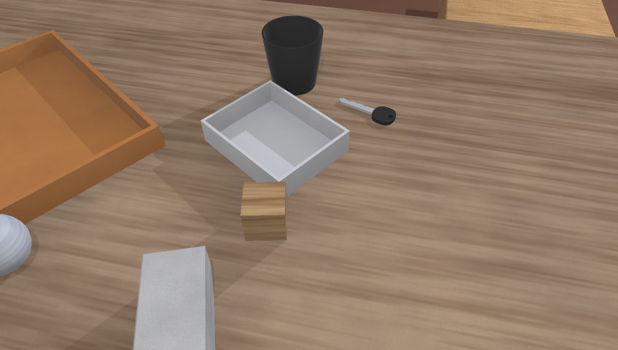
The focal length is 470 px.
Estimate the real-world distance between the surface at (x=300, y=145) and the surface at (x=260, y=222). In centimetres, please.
Around 10 cm.
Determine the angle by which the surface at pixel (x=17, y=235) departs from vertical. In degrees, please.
Around 25 deg.
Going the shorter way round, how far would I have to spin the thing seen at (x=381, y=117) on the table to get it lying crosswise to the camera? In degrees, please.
Around 31 deg.
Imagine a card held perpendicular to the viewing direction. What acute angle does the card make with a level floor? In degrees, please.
Around 42 deg.
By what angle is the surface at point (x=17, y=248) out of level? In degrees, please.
Around 77 deg.
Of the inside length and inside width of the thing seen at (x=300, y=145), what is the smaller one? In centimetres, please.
Around 7 cm.
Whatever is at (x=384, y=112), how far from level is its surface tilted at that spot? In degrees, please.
Around 1 deg.
